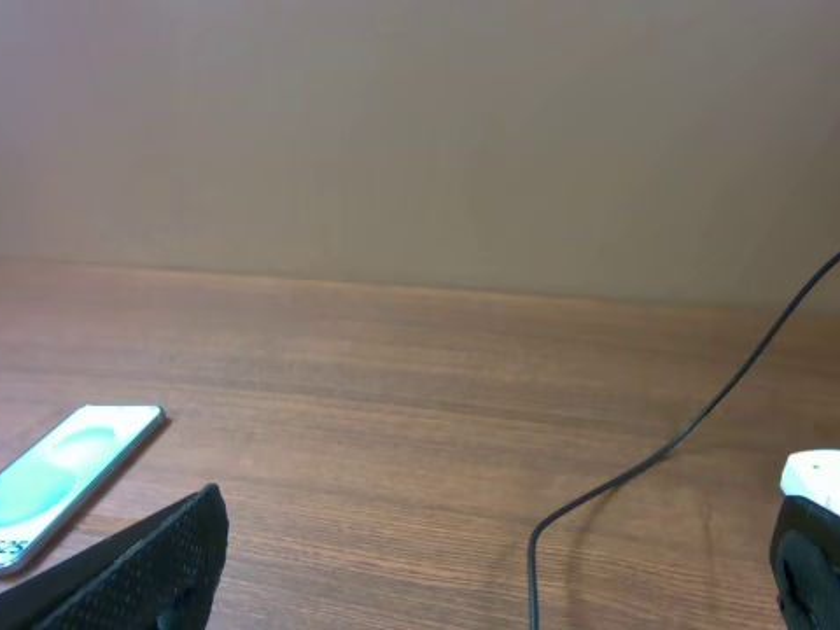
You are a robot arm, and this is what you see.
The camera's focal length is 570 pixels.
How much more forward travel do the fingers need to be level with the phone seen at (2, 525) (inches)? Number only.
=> 6.5
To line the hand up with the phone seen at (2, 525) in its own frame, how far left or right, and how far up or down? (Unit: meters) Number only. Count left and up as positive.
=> 0.283, -0.171
